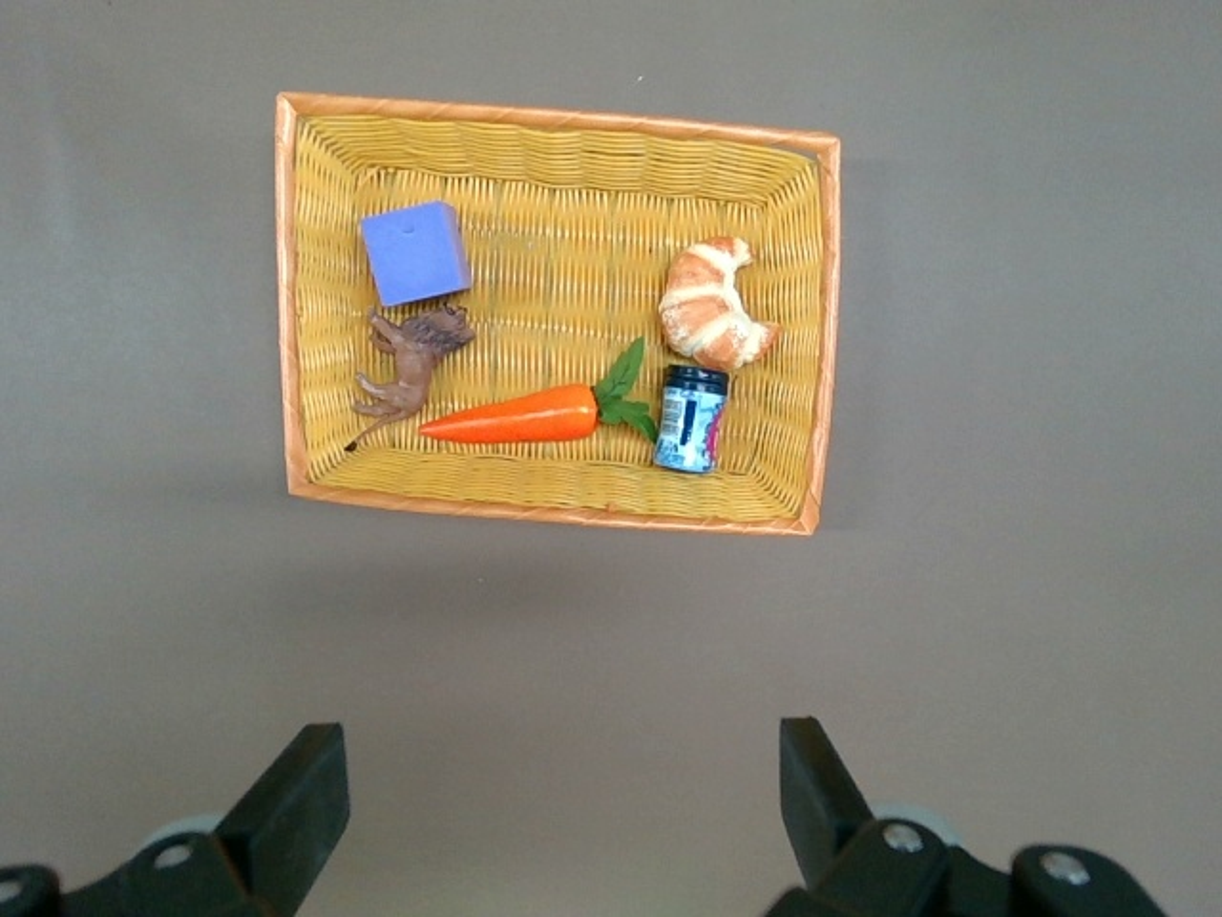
> If a laser pointer held at the croissant put its dot on the purple cube @ (x=413, y=243), in which direction across the image was it shining, right or left?
left
> In 'from the camera, the purple cube @ (x=413, y=243) is on the ___ of the croissant', which option is correct, left or right?
left
> From one position equally far from both, which of the purple cube @ (x=413, y=243) or the yellow basket @ (x=579, y=205) would still fit entirely in the frame at a tighter zoom?
the purple cube
> Claim one says the purple cube @ (x=413, y=243) is the smaller object; claim two says the yellow basket @ (x=579, y=205) is the smaller object. Which is right, claim two or claim one?
claim one
